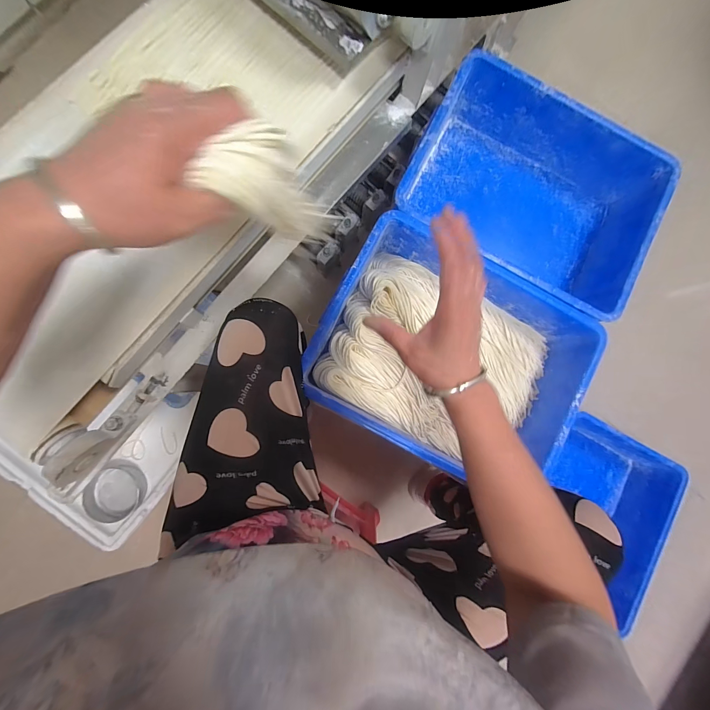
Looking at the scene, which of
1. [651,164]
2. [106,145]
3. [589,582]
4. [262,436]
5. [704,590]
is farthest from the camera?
[704,590]

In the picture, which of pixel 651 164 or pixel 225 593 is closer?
pixel 225 593

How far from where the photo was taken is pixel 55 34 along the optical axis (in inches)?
33.49

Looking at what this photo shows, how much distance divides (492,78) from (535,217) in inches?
10.36

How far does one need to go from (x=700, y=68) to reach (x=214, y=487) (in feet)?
5.675

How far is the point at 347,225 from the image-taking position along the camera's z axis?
773 millimetres

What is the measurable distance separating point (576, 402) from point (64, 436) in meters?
0.746

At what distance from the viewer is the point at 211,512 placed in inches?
15.03

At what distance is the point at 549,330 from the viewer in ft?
1.998

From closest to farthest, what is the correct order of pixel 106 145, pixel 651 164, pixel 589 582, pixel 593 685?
pixel 106 145 → pixel 593 685 → pixel 589 582 → pixel 651 164

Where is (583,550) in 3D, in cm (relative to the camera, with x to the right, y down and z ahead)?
(20.2, 17.3, 28.1)

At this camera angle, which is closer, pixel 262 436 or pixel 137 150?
pixel 137 150

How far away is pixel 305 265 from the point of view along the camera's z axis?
85.9 centimetres

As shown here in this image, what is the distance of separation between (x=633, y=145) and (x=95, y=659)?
35.08 inches

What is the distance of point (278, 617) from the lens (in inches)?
6.89

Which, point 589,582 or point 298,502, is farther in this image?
point 298,502

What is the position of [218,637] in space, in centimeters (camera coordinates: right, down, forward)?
(-6.8, 14.1, 15.8)

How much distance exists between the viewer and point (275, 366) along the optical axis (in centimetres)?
40.8

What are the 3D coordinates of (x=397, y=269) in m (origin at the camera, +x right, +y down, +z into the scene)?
(0.078, -0.157, 0.585)

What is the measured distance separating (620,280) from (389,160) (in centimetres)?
57.4

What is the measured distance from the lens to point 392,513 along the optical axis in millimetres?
825

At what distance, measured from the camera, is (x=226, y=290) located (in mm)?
496

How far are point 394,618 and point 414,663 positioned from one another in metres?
0.025
